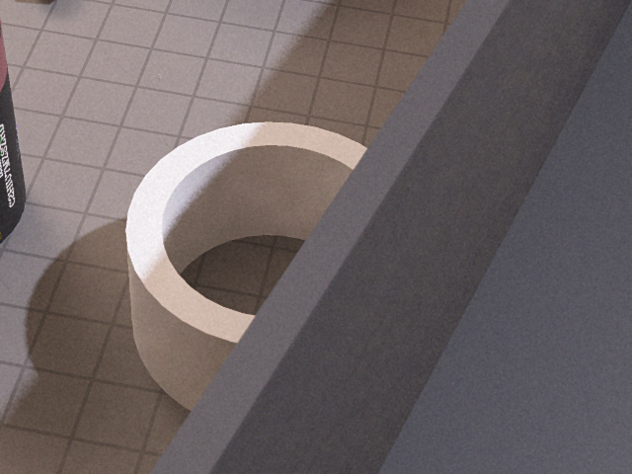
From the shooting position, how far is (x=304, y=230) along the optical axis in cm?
50.5

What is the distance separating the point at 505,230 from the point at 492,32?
0.178 metres

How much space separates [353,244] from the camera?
0.934ft

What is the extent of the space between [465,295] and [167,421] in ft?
0.366

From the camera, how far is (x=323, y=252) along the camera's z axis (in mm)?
283

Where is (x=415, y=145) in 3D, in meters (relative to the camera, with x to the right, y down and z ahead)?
(0.022, -0.021, 0.305)

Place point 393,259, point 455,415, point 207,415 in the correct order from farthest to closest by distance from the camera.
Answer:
point 455,415 > point 393,259 > point 207,415

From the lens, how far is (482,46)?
332 mm

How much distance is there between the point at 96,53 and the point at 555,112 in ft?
0.638

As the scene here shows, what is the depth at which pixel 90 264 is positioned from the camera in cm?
49.6

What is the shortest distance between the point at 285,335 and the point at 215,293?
224 mm

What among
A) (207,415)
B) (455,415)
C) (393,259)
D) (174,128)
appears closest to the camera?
(207,415)

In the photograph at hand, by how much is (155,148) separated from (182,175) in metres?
0.078

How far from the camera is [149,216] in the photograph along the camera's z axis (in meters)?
0.449

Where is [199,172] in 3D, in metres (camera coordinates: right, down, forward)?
(-0.040, -0.022, 0.468)

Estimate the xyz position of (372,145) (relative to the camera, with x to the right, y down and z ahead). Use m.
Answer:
(0.013, -0.021, 0.304)

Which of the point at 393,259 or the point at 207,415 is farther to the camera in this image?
the point at 393,259

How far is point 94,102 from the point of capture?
1.808ft

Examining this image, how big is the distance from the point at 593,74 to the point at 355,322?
296 mm

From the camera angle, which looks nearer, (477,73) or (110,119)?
(477,73)

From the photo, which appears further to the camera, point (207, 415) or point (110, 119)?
point (110, 119)

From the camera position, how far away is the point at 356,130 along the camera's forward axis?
550 millimetres

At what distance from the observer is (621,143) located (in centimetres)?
55.0
